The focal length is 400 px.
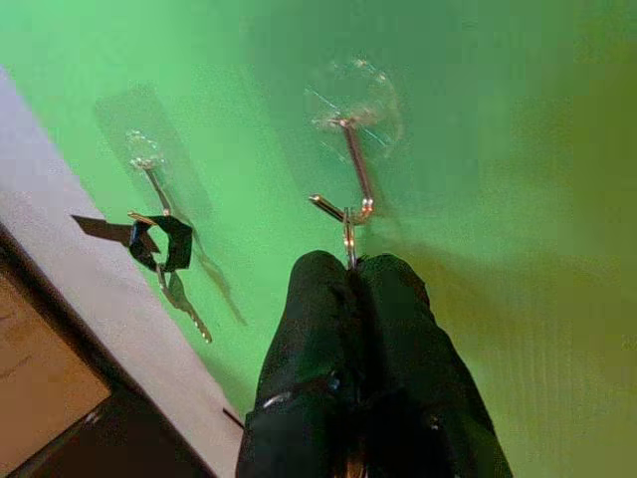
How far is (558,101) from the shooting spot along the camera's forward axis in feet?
0.220

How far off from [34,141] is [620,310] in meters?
0.287

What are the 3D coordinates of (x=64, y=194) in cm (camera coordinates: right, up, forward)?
(-16.6, 2.6, 26.4)

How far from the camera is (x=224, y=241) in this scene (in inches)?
6.44

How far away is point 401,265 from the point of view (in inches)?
3.75

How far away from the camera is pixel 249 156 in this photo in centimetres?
12.2

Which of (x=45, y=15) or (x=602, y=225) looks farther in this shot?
(x=45, y=15)

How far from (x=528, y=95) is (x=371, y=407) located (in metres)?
0.059

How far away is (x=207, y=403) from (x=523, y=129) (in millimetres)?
403

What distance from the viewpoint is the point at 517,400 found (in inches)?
4.60

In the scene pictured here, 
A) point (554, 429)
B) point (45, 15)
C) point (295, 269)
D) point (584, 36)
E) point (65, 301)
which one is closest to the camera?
point (584, 36)

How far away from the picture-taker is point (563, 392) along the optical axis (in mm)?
105

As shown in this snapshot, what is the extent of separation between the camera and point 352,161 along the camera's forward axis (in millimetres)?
98

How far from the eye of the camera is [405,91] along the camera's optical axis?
82mm

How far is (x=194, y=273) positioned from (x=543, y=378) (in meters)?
0.157

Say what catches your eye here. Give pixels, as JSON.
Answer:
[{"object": "clear suction hook", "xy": [356, 150]}, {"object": "thin metal key ring", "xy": [347, 239]}]

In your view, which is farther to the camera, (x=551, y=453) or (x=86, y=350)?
(x=86, y=350)

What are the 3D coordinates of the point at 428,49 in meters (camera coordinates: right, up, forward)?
(0.020, 0.034, 0.074)
